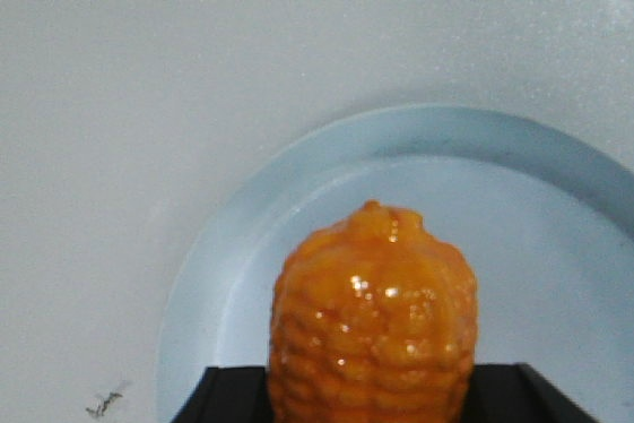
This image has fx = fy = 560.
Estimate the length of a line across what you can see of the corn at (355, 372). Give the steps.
Real span ~ 3.9 cm
Opposite edges: (269, 372), (470, 372)
Apparent span = 470 - 269 = 201 px
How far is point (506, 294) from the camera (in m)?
0.18
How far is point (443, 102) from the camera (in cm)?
19.3
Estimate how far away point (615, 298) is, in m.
0.18
